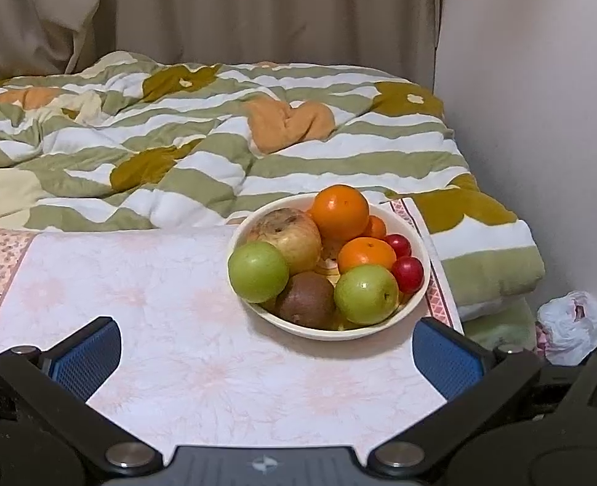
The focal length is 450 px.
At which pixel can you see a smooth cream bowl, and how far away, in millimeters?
(351,334), 381 millimeters

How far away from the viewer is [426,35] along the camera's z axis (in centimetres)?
136.5

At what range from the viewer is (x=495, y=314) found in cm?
69.2

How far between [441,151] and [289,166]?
0.343 metres

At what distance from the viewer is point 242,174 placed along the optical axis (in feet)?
3.042

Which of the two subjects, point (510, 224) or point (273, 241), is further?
point (510, 224)

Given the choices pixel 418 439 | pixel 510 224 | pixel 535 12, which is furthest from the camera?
pixel 535 12

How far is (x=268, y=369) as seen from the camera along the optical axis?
39.0 cm

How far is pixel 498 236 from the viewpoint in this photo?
65.6 centimetres

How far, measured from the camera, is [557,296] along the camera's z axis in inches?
34.75

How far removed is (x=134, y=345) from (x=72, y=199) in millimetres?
567

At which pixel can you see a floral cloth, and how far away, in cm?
(159, 327), 41.9 cm

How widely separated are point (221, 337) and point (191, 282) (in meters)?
0.078

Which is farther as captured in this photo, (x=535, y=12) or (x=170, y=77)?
(x=170, y=77)

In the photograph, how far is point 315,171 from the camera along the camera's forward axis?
956 millimetres

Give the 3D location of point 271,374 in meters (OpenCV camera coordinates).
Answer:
(-0.022, 0.114, 0.387)

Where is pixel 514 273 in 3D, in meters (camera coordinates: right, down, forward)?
(0.324, 0.050, 0.638)

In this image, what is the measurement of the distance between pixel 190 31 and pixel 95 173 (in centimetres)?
78.8

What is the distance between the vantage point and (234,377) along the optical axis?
38.2 cm
